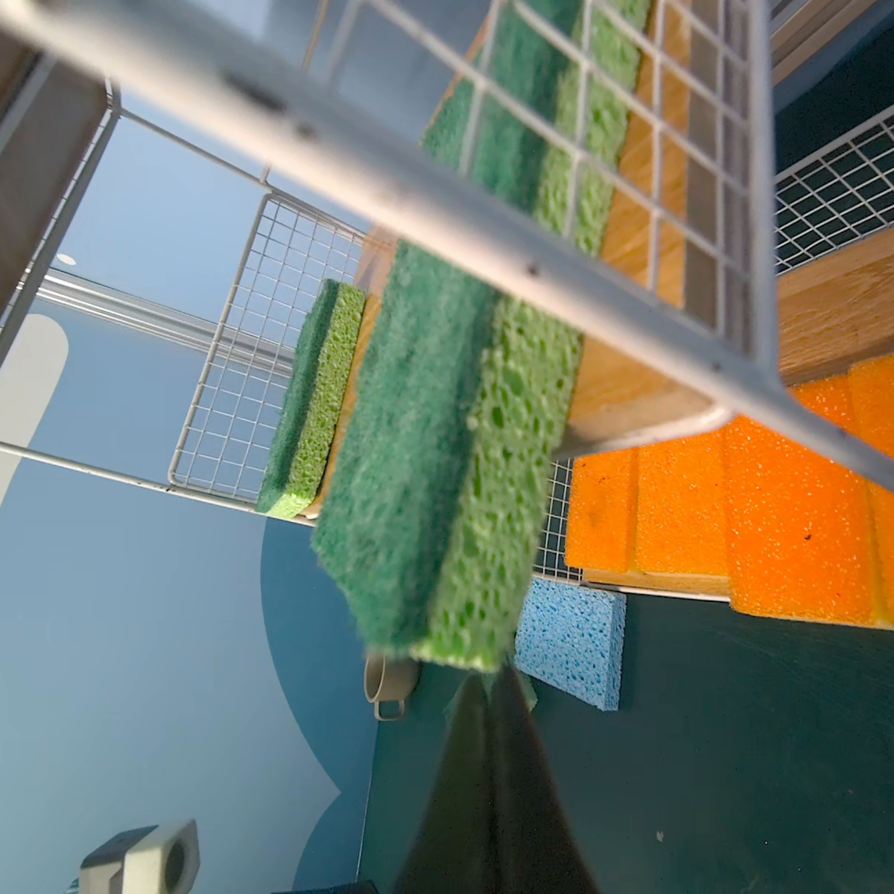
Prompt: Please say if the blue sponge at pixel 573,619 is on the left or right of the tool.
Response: right

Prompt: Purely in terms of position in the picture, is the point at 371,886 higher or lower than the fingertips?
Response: lower

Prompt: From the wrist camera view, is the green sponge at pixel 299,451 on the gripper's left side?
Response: yes

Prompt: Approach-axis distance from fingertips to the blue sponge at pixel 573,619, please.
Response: about 235 millimetres

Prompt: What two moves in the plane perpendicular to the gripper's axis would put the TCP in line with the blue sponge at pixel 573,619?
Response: 76 millimetres right, 226 millimetres down

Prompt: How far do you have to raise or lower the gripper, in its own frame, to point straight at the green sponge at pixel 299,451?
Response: 35 millimetres down

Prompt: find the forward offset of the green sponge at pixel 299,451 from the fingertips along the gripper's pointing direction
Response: about 152 millimetres

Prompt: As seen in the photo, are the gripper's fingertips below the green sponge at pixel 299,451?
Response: yes

